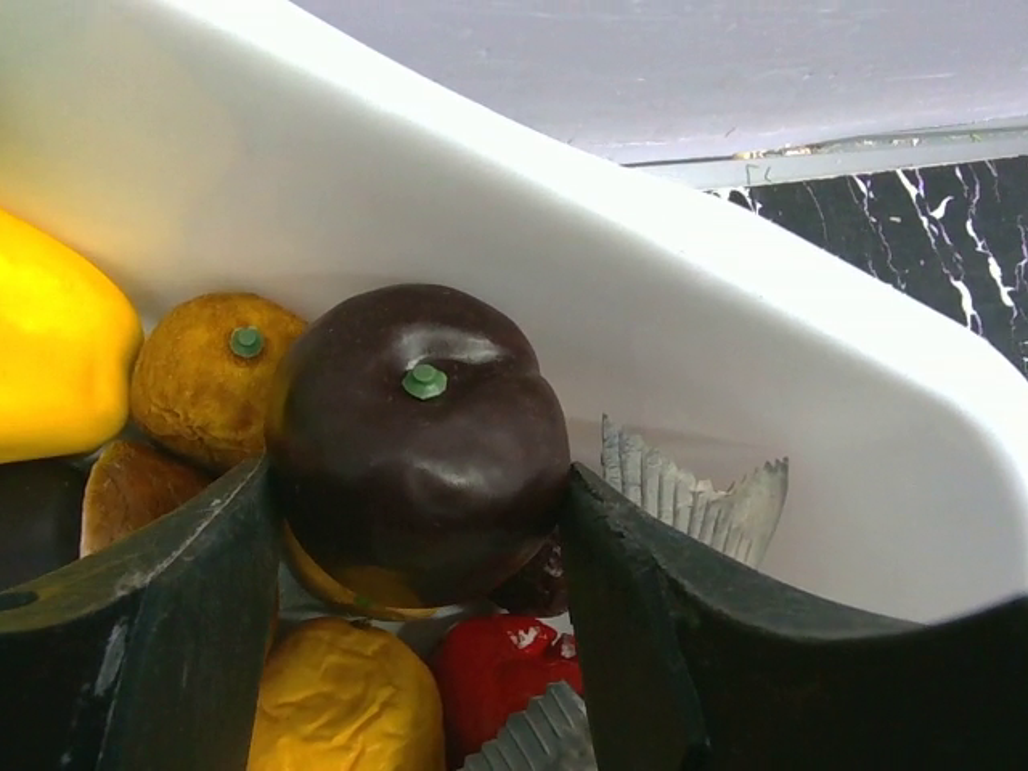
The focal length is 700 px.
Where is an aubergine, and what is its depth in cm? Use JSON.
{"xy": [416, 442], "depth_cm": 11.8}
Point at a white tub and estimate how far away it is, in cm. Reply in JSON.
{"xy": [190, 129], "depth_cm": 11.7}
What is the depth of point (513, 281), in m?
0.13
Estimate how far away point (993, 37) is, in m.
0.30
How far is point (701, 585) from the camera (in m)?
0.08
